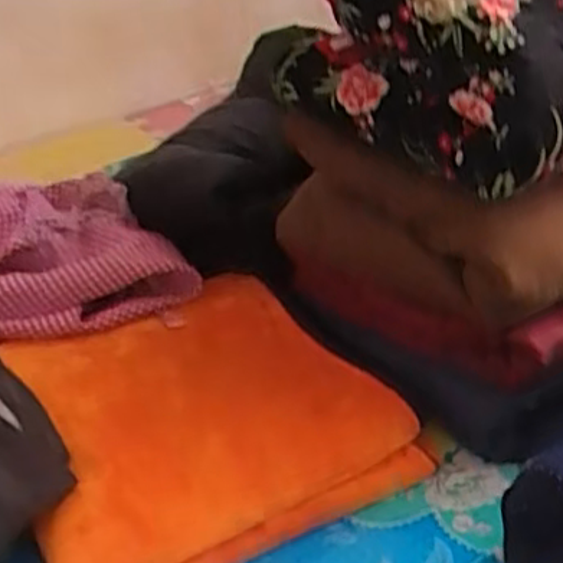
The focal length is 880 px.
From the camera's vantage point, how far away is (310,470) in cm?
67.9

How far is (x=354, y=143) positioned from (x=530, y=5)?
17.2 centimetres

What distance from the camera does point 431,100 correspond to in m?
0.61

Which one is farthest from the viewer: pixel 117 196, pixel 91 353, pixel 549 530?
pixel 117 196

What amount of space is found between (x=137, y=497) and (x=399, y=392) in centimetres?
23.1

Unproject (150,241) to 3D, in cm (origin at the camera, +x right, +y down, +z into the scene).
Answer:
(-12.7, -3.9, 88.2)

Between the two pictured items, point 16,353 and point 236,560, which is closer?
point 236,560

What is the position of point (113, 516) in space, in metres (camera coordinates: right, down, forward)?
(-0.120, 0.169, 0.645)

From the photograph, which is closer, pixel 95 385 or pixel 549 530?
pixel 549 530

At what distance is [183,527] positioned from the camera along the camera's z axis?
64.4 cm

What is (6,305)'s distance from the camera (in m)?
0.83

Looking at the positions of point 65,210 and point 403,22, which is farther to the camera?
point 65,210

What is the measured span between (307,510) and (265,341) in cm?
17.8

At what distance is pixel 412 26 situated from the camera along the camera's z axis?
0.59 m

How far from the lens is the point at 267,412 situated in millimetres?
715

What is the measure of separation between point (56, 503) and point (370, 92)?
0.38 meters

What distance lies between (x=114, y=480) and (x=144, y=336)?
17.4 centimetres

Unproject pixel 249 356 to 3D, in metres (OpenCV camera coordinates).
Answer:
(-0.027, 0.066, 0.778)

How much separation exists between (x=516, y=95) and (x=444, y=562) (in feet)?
1.09

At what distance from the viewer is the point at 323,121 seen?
2.340 feet

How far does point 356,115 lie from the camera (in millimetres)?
678

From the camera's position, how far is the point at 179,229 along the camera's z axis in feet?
3.15

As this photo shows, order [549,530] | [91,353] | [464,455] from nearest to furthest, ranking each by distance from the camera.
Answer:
[549,530] → [464,455] → [91,353]
